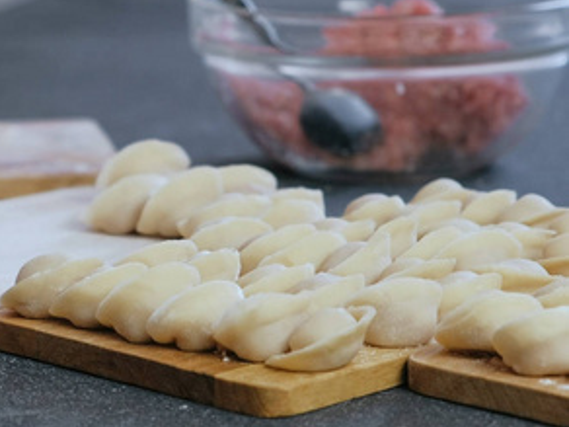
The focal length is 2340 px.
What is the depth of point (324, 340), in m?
1.047
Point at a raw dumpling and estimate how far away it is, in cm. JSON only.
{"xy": [326, 340], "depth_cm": 104.6}
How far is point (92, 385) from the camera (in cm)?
109.0
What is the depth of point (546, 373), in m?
1.033
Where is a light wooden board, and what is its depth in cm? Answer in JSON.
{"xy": [195, 369], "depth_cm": 105.9}
